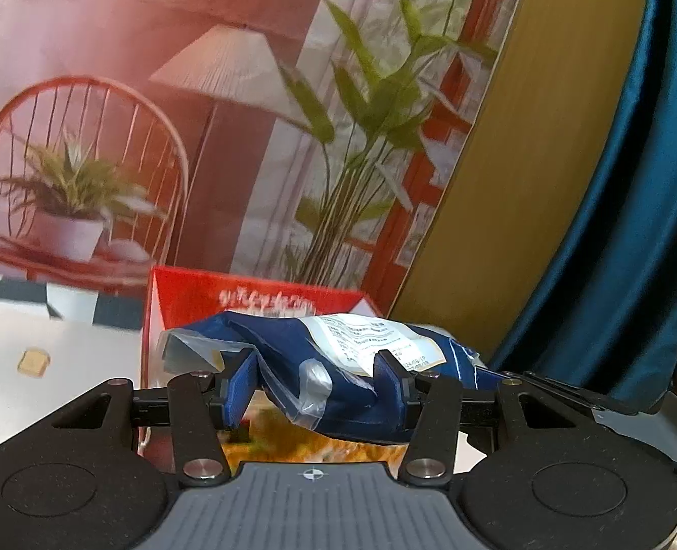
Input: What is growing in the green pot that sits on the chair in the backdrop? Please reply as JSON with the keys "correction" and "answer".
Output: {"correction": "The pot is white or pale pink, not green.", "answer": "A leafy plant with long, pointed leaves"}
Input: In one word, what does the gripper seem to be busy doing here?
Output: Packing
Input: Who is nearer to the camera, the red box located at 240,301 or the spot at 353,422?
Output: The spot at 353,422.
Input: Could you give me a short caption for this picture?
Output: Gripper holding a packaged item
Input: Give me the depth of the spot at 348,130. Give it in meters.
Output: 0.647 meters.
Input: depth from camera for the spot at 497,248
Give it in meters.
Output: 0.790 meters.
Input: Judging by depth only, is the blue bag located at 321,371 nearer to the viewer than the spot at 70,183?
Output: Yep.
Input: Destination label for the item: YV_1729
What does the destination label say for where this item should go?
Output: YV_1729
